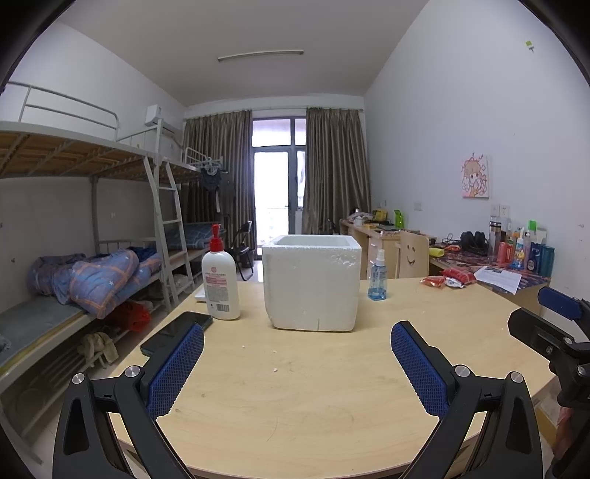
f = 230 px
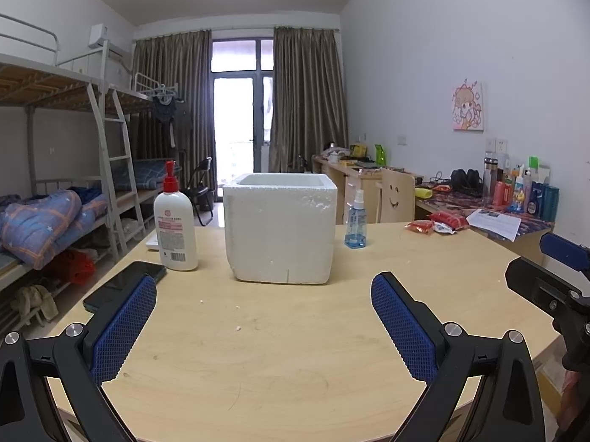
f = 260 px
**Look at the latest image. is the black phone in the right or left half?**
Left.

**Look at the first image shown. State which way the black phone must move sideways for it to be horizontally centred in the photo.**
Right.

